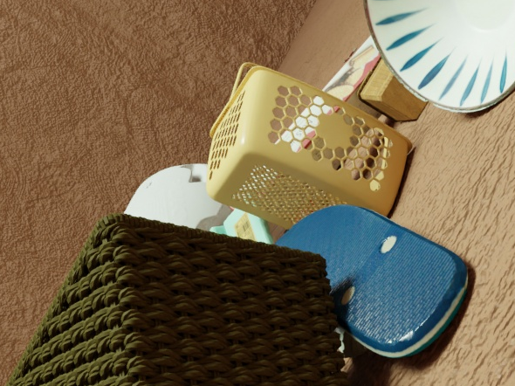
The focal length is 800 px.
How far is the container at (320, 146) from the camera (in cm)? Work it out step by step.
Opposite edges: (214, 124), (397, 197)
Actual size ≈ 20.1 cm
Size in pixels = √((397 - 214)² + (197 - 124)²) = 197 px
Distance from the camera = focal length · actual size / size in pixels = 800 · 20.1 / 197 = 81.6 cm
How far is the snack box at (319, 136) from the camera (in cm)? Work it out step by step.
Opposite edges: (215, 120), (397, 197)
Actual size ≈ 22.8 cm
Size in pixels = √((397 - 215)² + (197 - 120)²) = 198 px
Distance from the camera = focal length · actual size / size in pixels = 800 · 22.8 / 198 = 92.1 cm
